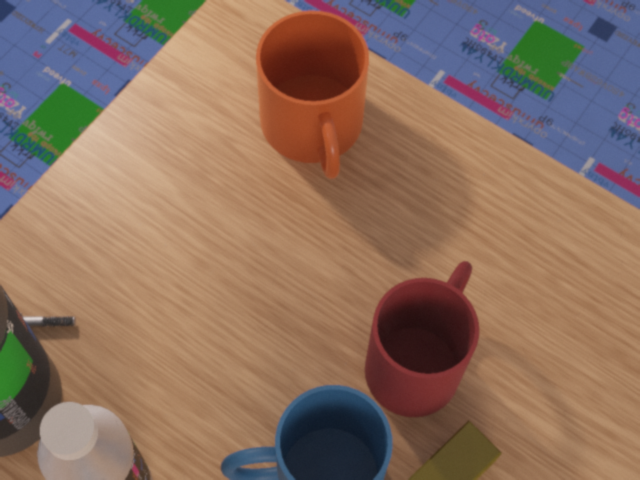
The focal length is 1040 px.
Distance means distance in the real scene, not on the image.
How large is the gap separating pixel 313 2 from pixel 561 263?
3.544 feet

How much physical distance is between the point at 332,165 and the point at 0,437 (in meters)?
0.302

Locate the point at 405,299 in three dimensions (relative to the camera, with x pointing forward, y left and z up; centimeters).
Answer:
(72.2, -5.9, -4.1)

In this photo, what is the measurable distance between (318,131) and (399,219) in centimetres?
9.5

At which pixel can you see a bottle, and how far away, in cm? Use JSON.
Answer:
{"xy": [88, 446], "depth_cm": 58.3}

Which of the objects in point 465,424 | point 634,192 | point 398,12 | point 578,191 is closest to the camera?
point 465,424

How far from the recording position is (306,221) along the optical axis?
81.9 centimetres

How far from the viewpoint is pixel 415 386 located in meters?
0.687

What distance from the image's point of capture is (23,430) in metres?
0.710

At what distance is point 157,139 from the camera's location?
0.848 m

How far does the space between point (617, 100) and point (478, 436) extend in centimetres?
111.9

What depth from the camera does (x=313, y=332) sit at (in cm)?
78.0

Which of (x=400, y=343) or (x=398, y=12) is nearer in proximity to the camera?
(x=400, y=343)

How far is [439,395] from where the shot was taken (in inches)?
28.05

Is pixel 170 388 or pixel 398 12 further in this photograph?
pixel 398 12

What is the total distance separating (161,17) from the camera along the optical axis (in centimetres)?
176.3

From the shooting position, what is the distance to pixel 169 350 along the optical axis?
0.772 m

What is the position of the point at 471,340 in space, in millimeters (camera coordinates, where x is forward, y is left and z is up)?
(696, -101, -67)
